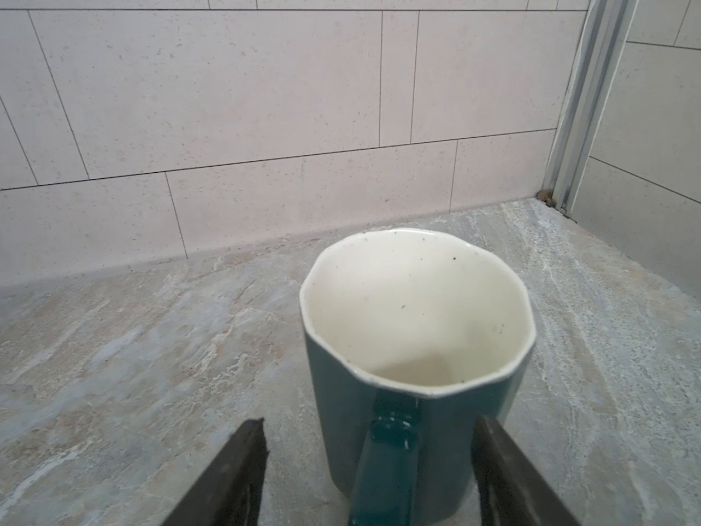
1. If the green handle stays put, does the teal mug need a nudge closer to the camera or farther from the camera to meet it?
closer
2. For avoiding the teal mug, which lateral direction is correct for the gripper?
left
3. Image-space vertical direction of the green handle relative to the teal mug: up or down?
down
